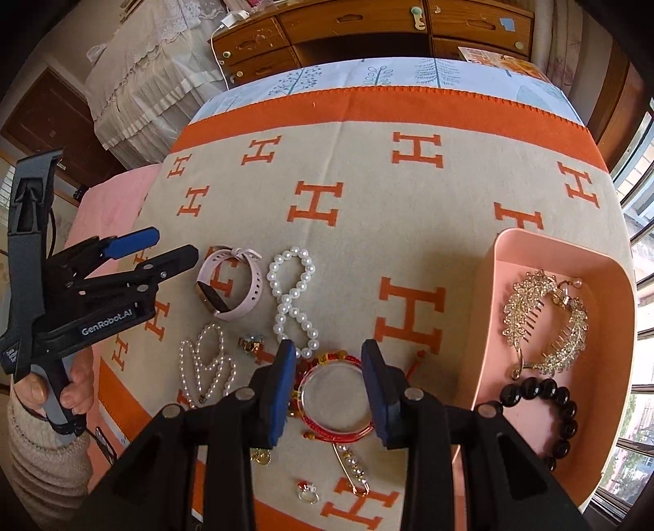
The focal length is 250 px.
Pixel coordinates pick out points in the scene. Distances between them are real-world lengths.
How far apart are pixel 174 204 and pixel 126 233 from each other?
49.9 cm

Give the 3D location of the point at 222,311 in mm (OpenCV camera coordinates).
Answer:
(-86, 25, 190)

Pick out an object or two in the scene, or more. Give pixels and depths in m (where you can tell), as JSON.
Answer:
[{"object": "black bead bracelet", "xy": [548, 413]}, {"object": "beaded pin", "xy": [352, 466], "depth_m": 0.140}, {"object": "gold charm", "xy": [262, 456], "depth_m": 0.156}, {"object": "ring", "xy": [309, 490]}, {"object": "small brooch", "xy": [251, 343], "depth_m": 0.180}, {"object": "pink tray", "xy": [503, 286], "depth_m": 0.140}]

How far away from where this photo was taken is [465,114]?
189 millimetres

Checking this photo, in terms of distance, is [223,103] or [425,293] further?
[223,103]

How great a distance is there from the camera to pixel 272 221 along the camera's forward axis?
0.714ft

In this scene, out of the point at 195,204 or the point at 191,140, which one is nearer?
the point at 195,204

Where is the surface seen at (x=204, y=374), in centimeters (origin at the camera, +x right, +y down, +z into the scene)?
(-11.3, 8.5, 19.7)

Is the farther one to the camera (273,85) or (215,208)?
(273,85)

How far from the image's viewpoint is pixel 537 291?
124mm

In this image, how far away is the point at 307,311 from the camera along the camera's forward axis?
0.603ft

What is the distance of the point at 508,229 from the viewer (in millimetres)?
109

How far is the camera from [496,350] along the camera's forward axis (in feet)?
0.430

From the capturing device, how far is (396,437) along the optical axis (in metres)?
0.064

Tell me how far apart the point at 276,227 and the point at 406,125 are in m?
0.165

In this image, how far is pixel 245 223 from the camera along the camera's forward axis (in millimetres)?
228

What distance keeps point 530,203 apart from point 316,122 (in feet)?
0.766

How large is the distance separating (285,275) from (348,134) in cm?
15.6
